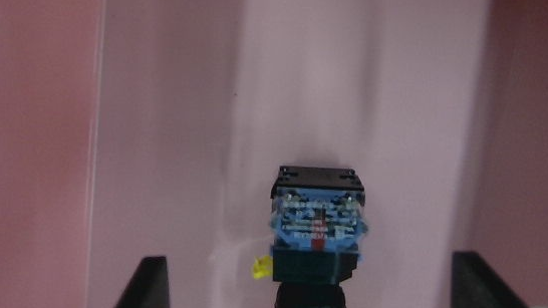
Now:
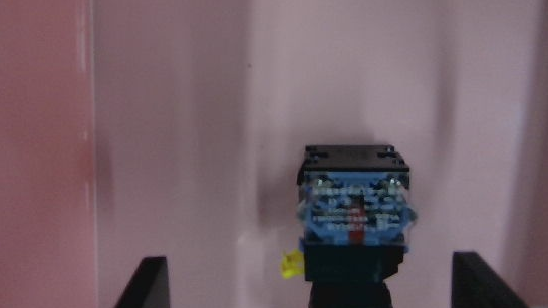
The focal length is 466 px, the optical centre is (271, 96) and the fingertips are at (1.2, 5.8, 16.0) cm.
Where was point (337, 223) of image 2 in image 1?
[302, 232]
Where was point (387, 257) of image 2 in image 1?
[343, 263]
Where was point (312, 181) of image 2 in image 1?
[283, 195]
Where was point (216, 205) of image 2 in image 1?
[199, 214]
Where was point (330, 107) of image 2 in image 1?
[302, 134]
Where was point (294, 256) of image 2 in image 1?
[264, 260]
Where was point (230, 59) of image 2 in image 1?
[219, 88]
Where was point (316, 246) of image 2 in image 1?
[283, 251]
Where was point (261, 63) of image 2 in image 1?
[245, 93]
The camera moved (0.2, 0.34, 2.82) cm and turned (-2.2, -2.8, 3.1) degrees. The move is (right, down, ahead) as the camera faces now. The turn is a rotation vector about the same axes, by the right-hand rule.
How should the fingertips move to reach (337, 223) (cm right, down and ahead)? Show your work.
In image 1: (302, 232)
Lens distortion: small
Corrected for the turn = (302, 232) rotated by (2.2, 2.8, -3.1) degrees = (331, 211)
Shift in y = 211 - 223 = -12 px
Pixels from centre = 211 - 96 = 115 px
Depth = (focal length * move down - pixels from centre * move ahead) / shift = (466 * 0.34 - 115 * 2.82) / (-12) = (158.44 - 324.3) / (-12) = -165.86 / (-12) = 13.8 cm
Right of the camera = (x - centre x) * depth / focal length = (337 - 271) * 13.8 / 466 = 2.0 cm
Down from the camera = (y - centre y) * depth / focal length = (223 - 96) * 13.8 / 466 = 3.8 cm
From the fingertips = (right, down, depth) - fingertips = (2.0, 3.8, 13.8) - (1.2, 5.8, 16.0) = (0.8, -2.0, -2.2) cm
Between the fingers? no
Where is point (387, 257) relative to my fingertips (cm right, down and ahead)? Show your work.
In image 1: (343, 263)
Lens distortion: small
Corrected for the turn = (343, 263) rotated by (2.2, 2.8, -3.1) degrees = (374, 240)
Shift in y = 240 - 257 = -17 px
Pixels from centre = 240 - 96 = 144 px
Depth = (focal length * move down - pixels from centre * move ahead) / shift = (466 * 0.34 - 144 * 2.82) / (-17) = (158.44 - 406.08) / (-17) = -247.64 / (-17) = 14.6 cm
Right of the camera = (x - centre x) * depth / focal length = (387 - 271) * 14.6 / 466 = 3.6 cm
Down from the camera = (y - centre y) * depth / focal length = (257 - 96) * 14.6 / 466 = 5.0 cm
From the fingertips = (right, down, depth) - fingertips = (3.6, 5.0, 14.6) - (1.2, 5.8, 16.0) = (2.4, -0.8, -1.4) cm
Between the fingers? maybe
